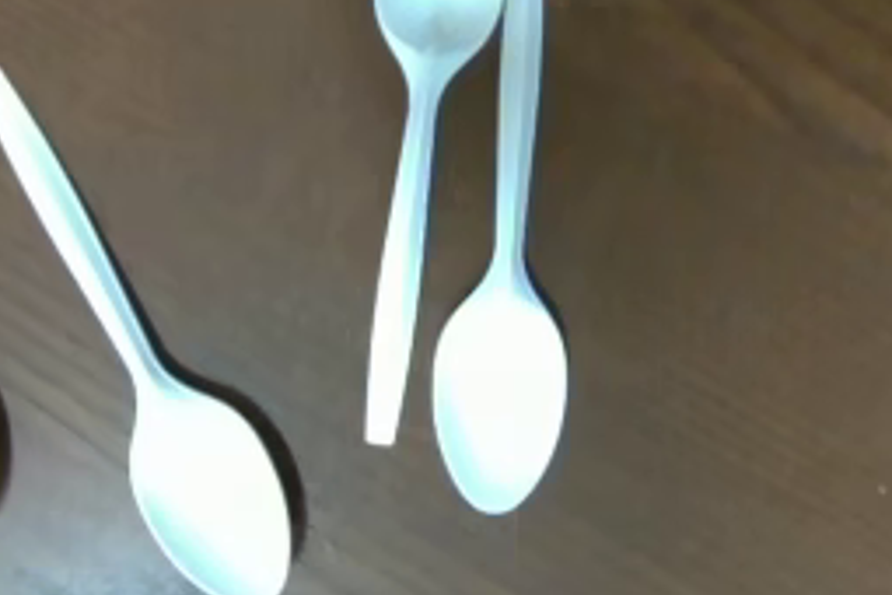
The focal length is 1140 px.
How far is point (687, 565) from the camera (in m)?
0.327
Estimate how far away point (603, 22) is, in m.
0.337
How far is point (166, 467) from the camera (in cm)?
31.3
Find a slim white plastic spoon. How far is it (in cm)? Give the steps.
Position in the image: (498, 355)
Edges: (500, 36), (500, 512)
Size in the image = 512 - 36 = 476 px
True size ≈ 13.6 cm
Depth = focal length × true size / size in the image = 1140 × 13.6 / 476 = 32.6 cm
